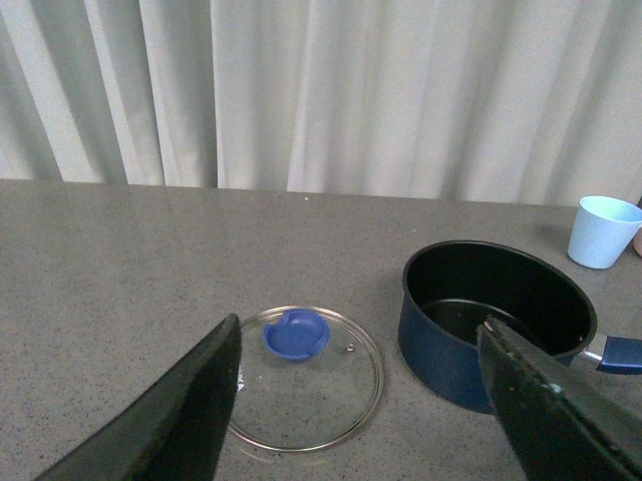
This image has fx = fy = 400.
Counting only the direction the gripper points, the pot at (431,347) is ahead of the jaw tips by 0.175 m.
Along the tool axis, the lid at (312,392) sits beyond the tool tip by 0.173 m.
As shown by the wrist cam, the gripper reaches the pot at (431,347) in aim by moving down.
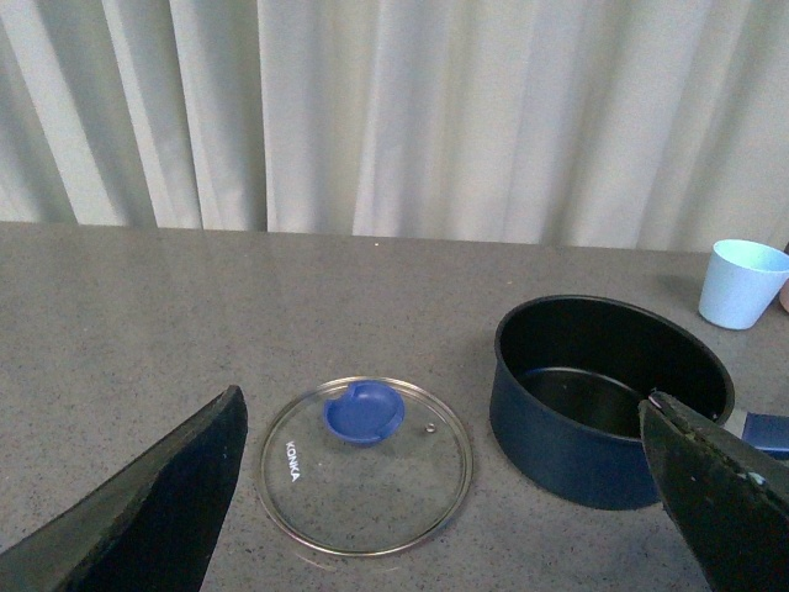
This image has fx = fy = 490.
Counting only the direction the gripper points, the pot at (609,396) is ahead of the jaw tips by 0.265 m.
